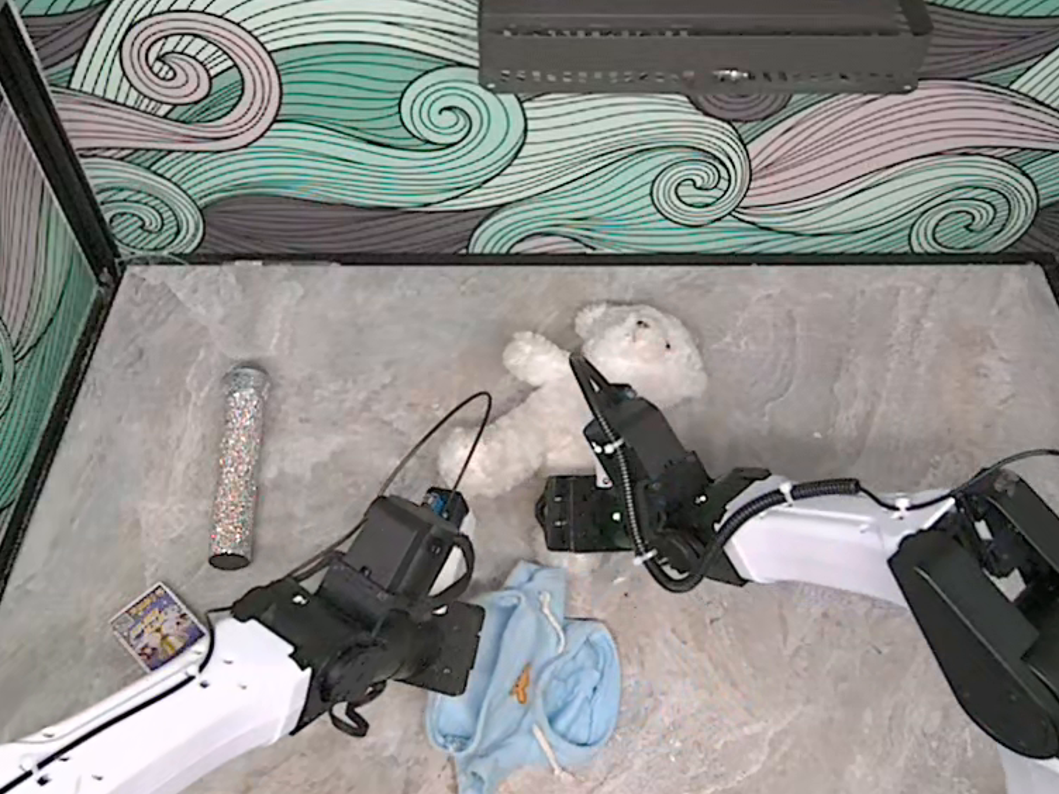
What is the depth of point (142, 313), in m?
1.190
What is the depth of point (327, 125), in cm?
114.7
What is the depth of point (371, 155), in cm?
118.5
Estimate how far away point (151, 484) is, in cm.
103.6
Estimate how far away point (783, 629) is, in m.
0.932
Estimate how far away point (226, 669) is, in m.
0.556
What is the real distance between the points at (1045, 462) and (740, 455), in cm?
31.8
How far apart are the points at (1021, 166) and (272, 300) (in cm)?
88.8
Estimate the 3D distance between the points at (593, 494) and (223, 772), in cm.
38.6
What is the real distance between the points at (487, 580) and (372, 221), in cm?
48.5
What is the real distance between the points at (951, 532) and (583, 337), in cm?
56.6
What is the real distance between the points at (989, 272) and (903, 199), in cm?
14.1
